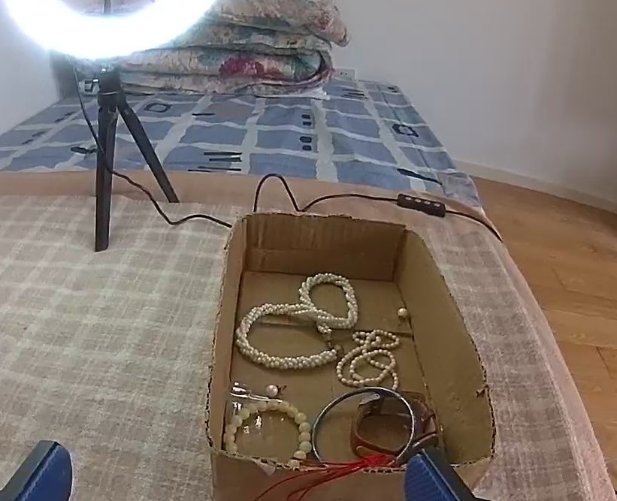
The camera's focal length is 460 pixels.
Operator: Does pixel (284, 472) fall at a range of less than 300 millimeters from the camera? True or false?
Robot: True.
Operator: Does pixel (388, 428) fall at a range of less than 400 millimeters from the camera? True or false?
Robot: True.
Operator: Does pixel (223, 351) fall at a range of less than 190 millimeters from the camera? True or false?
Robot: False.
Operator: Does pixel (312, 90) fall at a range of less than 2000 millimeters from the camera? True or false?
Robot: True.
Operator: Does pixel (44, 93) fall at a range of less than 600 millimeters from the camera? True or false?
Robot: False.
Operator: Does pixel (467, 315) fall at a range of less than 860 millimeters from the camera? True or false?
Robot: True.
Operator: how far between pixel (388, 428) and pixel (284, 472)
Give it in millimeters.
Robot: Best guess: 100 millimeters.
